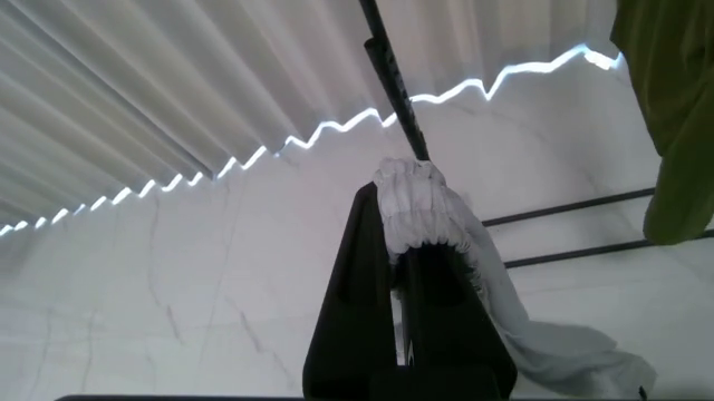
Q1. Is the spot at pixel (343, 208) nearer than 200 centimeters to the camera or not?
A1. Yes

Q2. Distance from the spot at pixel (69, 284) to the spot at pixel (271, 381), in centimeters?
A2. About 132.1 centimeters.

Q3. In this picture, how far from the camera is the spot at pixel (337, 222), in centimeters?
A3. 133.0 centimeters.

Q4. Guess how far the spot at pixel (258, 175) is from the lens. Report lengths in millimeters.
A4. Roughly 1641 millimeters.

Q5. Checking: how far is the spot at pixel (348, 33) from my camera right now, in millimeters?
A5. Depth: 1215 millimeters.

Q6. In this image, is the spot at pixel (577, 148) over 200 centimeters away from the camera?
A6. No

